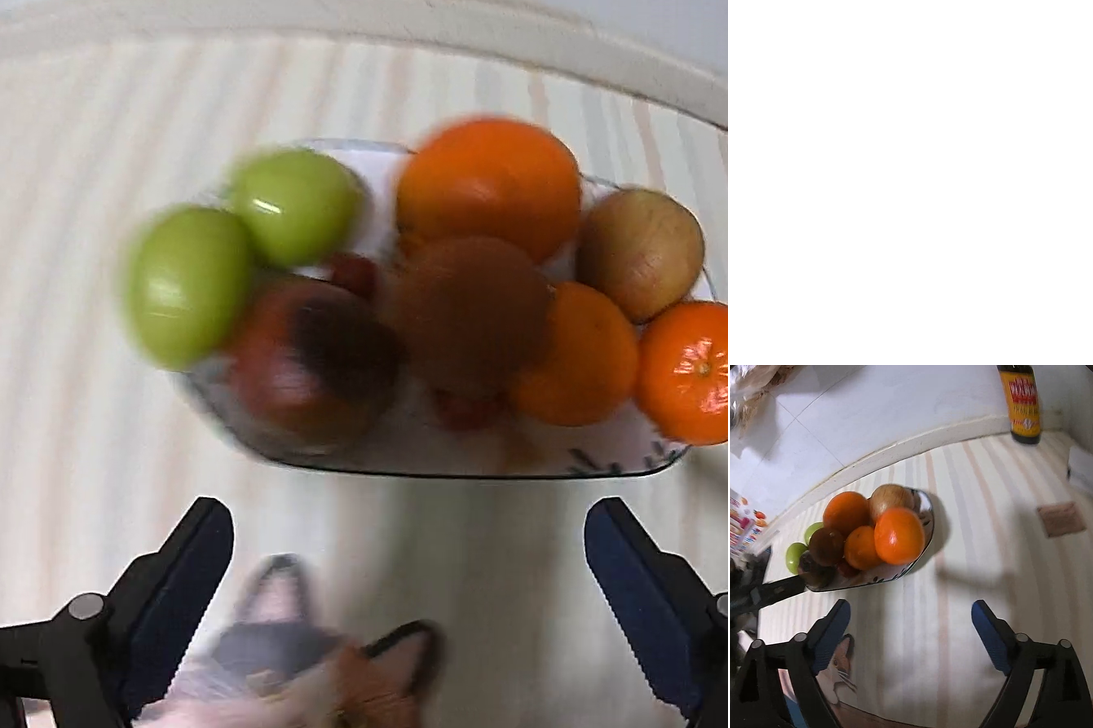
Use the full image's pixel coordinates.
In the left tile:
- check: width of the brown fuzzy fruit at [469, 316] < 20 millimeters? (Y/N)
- N
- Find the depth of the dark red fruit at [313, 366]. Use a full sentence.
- Seen from the camera, the dark red fruit at [313, 366] lies at a depth of 160 millimeters.
